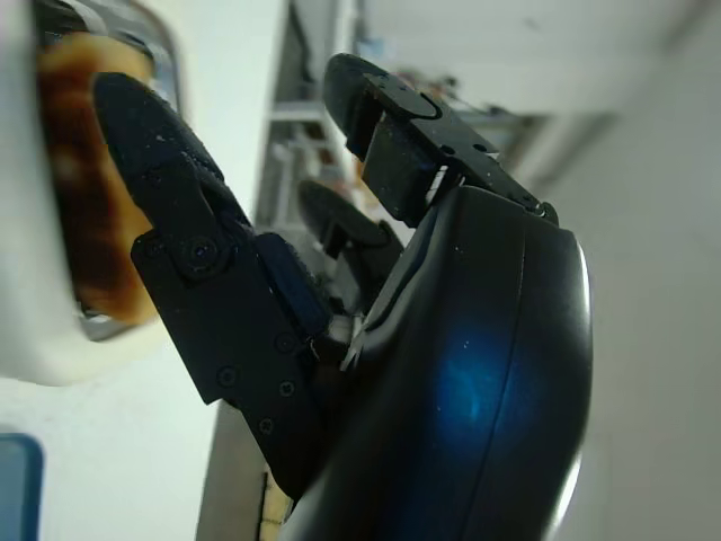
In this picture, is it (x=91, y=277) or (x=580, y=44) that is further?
(x=580, y=44)

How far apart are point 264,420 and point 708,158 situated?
3.180m

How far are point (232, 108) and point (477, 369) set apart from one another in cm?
57.1

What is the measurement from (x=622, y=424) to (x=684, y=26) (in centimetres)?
276.8

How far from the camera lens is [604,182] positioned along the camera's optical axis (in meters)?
2.942

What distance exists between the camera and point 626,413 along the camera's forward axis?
2483 mm

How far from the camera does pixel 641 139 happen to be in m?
2.600

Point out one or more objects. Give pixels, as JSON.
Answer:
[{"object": "browned toast", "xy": [85, 191]}]

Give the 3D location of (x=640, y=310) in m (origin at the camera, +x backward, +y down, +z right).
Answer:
(-2.497, 0.344, 2.182)

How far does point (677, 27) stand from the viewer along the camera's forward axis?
206.4 cm

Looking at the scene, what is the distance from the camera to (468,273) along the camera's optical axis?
6.2 cm

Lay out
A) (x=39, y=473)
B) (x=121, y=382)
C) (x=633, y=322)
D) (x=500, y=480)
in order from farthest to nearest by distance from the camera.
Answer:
(x=633, y=322)
(x=121, y=382)
(x=39, y=473)
(x=500, y=480)

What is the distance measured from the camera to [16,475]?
25.1 cm

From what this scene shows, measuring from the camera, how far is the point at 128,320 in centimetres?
16.0

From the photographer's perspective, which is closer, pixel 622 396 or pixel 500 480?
pixel 500 480

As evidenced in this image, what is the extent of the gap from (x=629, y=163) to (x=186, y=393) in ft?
11.463

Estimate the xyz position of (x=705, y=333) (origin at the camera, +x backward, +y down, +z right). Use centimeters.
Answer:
(-204.5, 42.8, 223.3)

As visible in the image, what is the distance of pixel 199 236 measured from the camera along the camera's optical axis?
0.243ft
